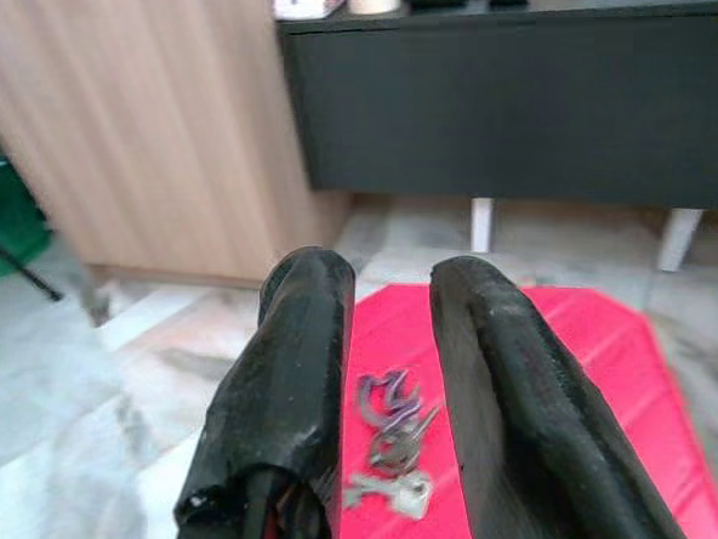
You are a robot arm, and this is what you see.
Question: Tell me how far into the scene the spot at (273,189) sits, measured from the camera. Report lengths in inches.
Answer: 35.2 in.

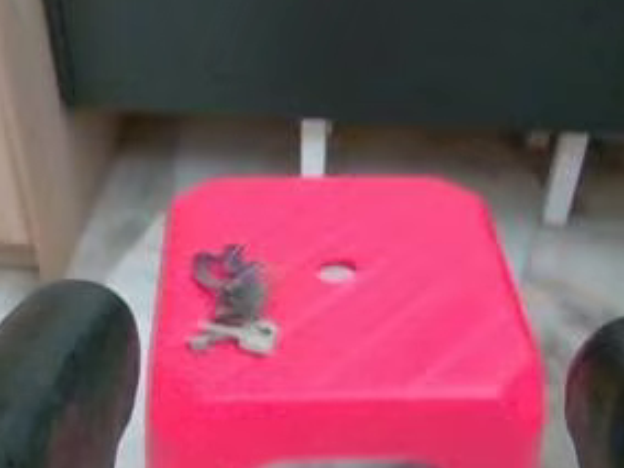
Question: Tell me how far into the scene the red plastic stool at (341,361) sits, measured from the camera. Report lengths in inches.
Answer: 22.6 in.

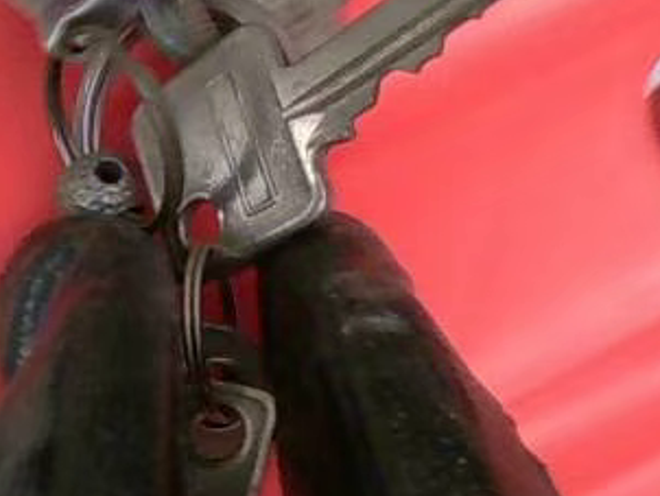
Question: Tell me how far into the scene the spot at (173,357) sits, measured from the camera. Report lengths in inches.
Answer: 2.8 in.

